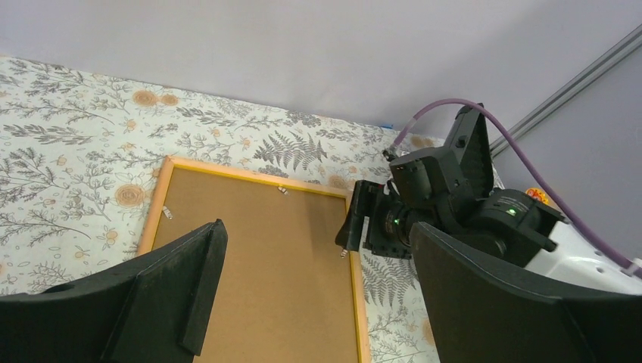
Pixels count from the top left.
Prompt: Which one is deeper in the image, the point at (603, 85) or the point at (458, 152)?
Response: point at (603, 85)

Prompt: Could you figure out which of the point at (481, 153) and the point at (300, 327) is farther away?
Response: point at (481, 153)

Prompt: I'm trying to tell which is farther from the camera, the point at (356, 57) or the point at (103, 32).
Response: point at (356, 57)

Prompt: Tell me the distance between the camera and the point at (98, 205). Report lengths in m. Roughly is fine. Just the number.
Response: 0.46

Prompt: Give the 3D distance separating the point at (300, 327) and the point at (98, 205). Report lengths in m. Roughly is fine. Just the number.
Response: 0.34

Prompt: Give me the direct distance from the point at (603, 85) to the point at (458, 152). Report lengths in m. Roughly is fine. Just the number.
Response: 0.49

